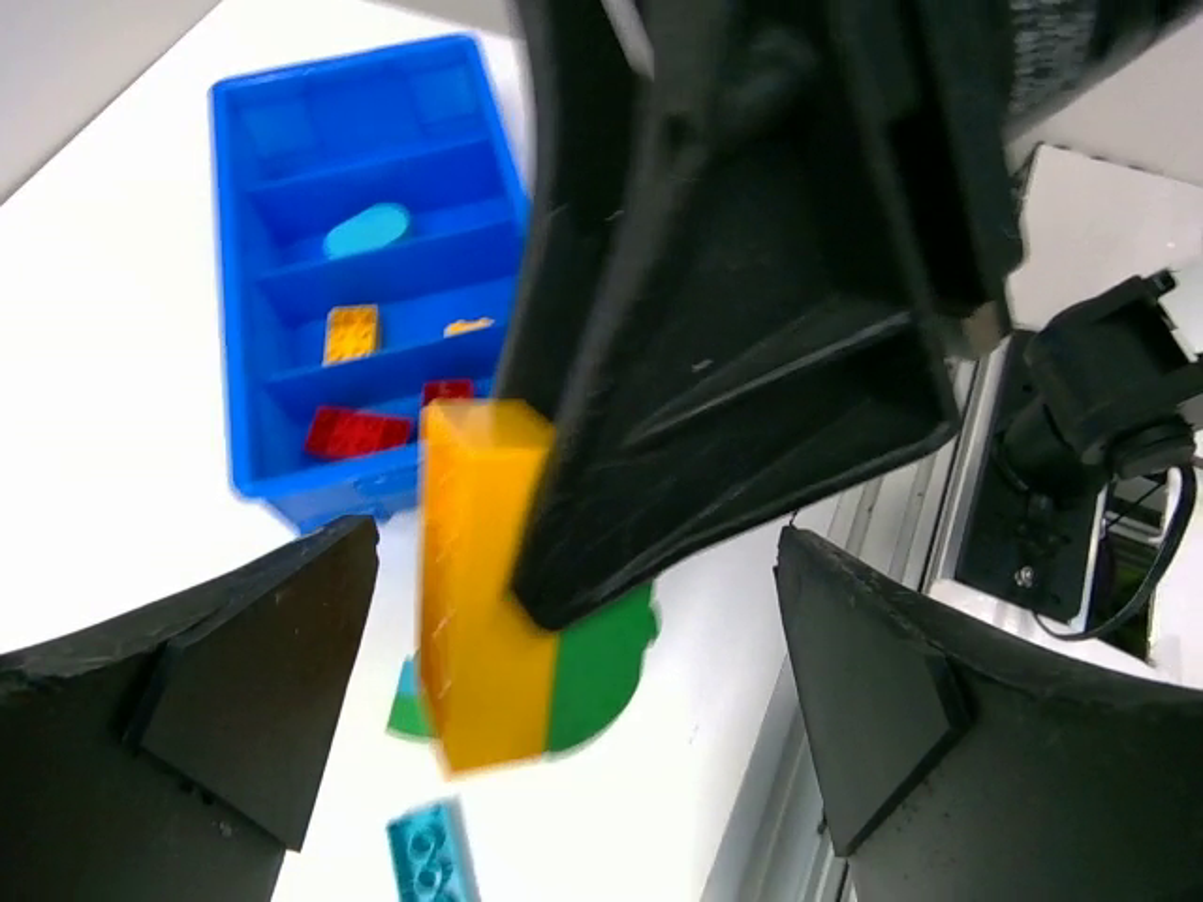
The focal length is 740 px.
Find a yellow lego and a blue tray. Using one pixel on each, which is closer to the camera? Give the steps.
Yellow lego: at (352, 327), depth ≈ 50.6 cm
Blue tray: at (328, 139), depth ≈ 58.6 cm
Compare the depths: 50.6 < 58.6
Closer: yellow lego
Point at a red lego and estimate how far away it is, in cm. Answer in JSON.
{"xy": [344, 433], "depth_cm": 47.1}
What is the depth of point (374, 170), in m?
0.53
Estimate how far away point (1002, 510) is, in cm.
45.6
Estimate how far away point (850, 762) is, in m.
0.10
